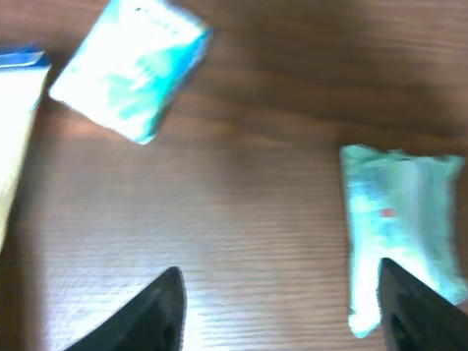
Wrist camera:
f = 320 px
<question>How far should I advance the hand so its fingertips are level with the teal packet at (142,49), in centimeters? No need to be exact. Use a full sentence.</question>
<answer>The gripper's remaining advance to be level with the teal packet at (142,49) is 11 centimeters.</answer>
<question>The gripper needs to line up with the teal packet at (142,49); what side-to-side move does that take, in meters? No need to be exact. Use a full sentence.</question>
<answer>Measured left/right from the fingertips, the teal packet at (142,49) sits 0.07 meters to the left.</answer>
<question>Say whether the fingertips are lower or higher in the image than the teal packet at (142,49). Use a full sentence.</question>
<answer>In the image, the fingertips appear lower than the teal packet at (142,49).</answer>
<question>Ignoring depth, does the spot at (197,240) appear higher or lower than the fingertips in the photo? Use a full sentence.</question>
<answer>The spot at (197,240) is higher in the photo.</answer>
